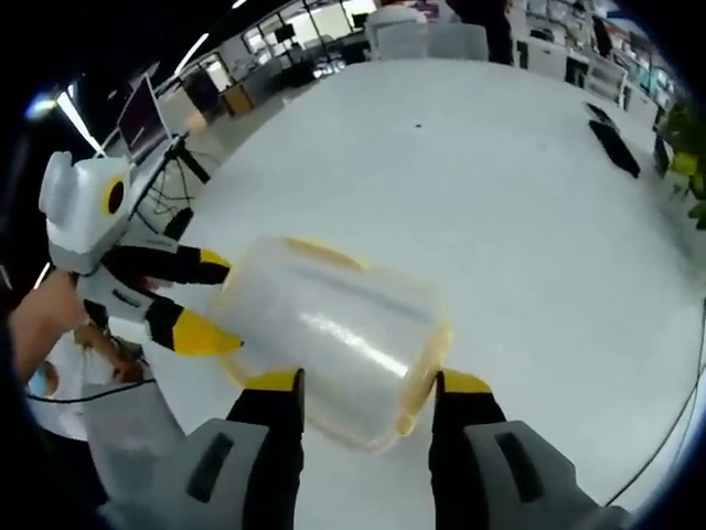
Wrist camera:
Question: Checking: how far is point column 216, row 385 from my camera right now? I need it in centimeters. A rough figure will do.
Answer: I'd say 21 centimeters.

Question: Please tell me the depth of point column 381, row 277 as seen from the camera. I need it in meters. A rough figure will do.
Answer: It's 0.22 meters away.

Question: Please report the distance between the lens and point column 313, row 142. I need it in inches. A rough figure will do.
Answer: It's about 15 inches away.

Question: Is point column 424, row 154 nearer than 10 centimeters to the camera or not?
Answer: nope

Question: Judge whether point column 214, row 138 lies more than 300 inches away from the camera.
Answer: nope

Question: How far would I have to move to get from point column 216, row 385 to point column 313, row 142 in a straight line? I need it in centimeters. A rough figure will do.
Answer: Somewhere around 42 centimeters.

